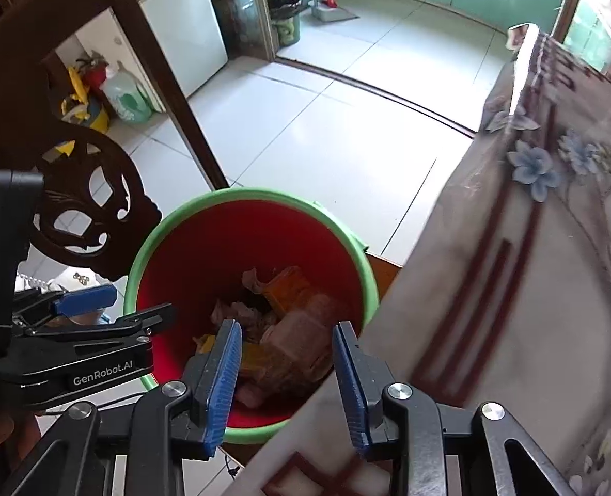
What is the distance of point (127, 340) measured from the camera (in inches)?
5.45

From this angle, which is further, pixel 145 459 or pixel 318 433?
pixel 318 433

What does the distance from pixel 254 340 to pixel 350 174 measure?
844 millimetres

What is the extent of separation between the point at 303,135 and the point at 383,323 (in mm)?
1149

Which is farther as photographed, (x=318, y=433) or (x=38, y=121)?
(x=38, y=121)

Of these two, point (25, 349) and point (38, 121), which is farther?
point (38, 121)

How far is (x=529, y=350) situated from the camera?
0.17 m

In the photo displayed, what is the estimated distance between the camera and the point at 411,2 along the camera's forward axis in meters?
1.79

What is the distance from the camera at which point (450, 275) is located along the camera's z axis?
0.641ft

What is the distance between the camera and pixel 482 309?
0.18 meters

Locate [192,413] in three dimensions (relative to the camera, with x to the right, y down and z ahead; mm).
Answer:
(-29, 44, 72)

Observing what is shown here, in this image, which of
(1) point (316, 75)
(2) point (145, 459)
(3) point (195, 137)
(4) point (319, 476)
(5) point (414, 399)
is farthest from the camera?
(1) point (316, 75)

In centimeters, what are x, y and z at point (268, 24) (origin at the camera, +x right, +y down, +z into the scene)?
(-16.5, -111.5, 130.0)

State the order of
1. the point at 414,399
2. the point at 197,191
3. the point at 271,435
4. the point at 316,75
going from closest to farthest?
1. the point at 414,399
2. the point at 271,435
3. the point at 197,191
4. the point at 316,75

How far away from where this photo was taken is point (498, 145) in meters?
0.24

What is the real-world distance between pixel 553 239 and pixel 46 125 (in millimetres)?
492

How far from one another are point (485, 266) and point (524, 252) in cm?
4.0

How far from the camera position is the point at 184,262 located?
350mm

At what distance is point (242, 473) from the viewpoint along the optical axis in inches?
6.74

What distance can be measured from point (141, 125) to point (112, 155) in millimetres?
1297

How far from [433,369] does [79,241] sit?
400mm

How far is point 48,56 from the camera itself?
203mm

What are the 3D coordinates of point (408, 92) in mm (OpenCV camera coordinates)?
(493, -727, 1318)
